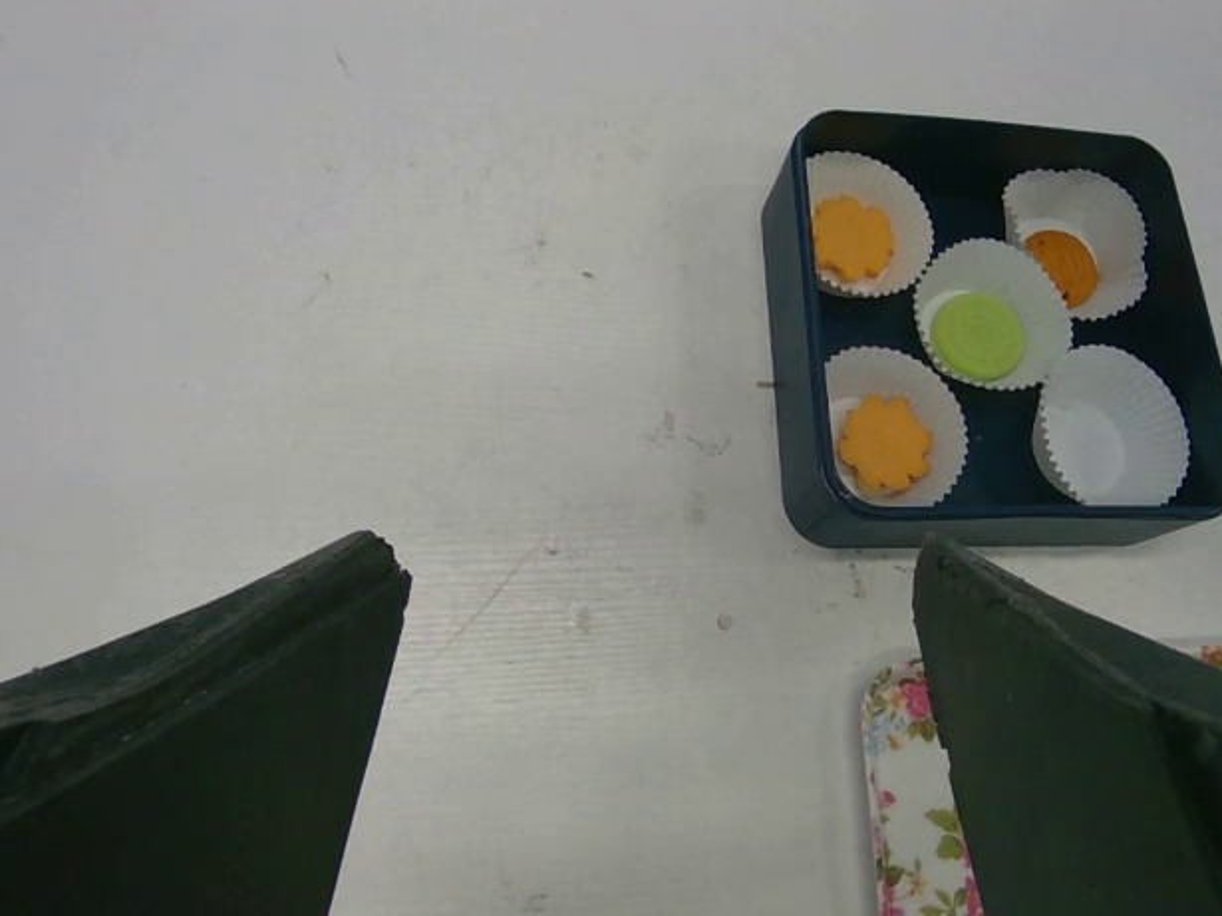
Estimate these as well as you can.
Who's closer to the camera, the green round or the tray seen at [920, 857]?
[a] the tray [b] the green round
[a]
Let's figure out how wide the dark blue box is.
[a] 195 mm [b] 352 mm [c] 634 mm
[a]
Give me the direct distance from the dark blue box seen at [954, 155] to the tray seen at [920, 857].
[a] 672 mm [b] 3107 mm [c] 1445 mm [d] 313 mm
[d]
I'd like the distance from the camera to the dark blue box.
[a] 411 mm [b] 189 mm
[a]
